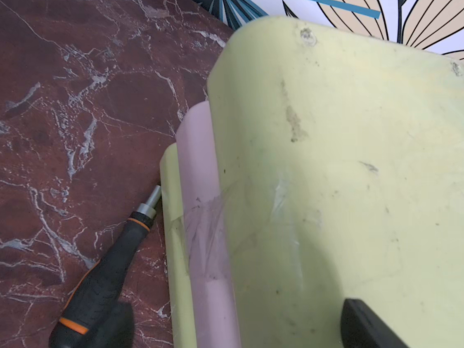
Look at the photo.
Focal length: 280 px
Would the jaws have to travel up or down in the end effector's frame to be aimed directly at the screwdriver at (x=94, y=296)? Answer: To aim directly at the screwdriver at (x=94, y=296), the end effector must shift, in its own frame, down.
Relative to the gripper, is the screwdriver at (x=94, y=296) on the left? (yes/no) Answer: Yes
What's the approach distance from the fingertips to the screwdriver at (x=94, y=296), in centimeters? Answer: In the pointing direction, the distance still to close between the jaws and the screwdriver at (x=94, y=296) is 9.5 cm.
